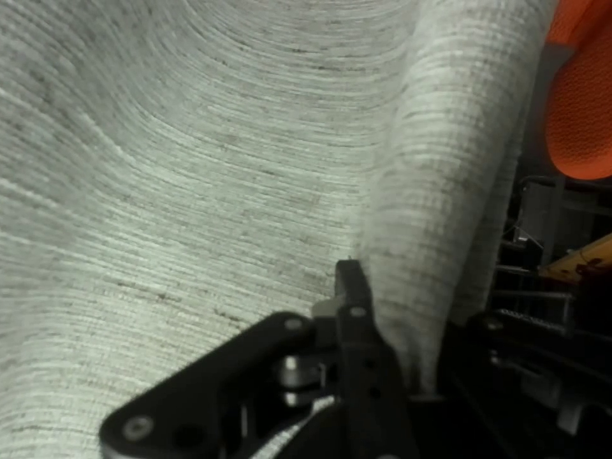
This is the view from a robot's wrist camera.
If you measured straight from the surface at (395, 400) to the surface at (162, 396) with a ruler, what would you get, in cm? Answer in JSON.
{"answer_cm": 4.5}
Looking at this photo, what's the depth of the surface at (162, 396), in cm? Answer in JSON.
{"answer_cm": 9.2}
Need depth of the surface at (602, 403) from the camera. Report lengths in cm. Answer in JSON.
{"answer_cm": 10.3}
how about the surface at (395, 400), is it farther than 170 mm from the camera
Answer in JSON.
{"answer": false}
